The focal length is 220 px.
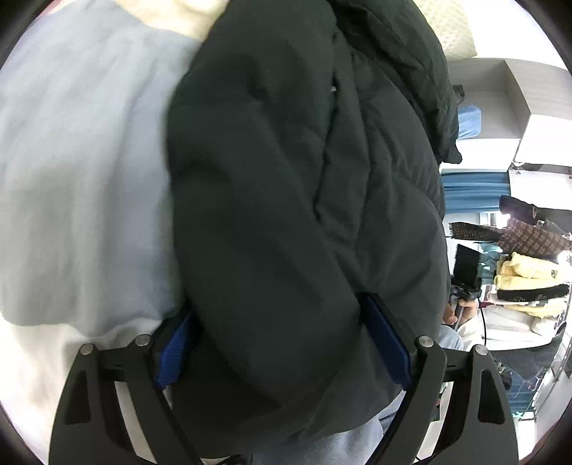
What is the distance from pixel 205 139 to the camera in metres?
0.078

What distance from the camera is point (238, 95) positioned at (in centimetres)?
8.1

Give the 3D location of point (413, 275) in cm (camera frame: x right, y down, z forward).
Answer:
(8.3, 2.6, 12.2)

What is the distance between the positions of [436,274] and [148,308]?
0.174 m

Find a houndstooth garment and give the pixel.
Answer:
(518, 236)

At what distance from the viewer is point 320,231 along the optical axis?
0.090m

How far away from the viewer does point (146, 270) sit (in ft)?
0.259

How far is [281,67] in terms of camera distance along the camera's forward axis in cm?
8.3

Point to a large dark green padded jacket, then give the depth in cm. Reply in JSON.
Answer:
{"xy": [304, 215], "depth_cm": 8.6}

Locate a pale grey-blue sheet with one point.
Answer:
(82, 172)

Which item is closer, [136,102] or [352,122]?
[136,102]

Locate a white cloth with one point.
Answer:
(32, 376)

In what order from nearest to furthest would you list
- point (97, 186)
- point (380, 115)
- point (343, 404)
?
point (97, 186)
point (343, 404)
point (380, 115)

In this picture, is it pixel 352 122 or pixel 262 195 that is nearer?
pixel 262 195

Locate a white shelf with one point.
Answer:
[501,100]

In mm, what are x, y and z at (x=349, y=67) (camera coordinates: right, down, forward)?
(47, -117, 116)

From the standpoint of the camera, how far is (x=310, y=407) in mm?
81

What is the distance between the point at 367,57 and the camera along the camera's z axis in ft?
0.500

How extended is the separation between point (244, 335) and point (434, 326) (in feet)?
0.452

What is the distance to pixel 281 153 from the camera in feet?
0.286

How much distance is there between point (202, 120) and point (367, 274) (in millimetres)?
109

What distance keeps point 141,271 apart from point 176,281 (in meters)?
0.018
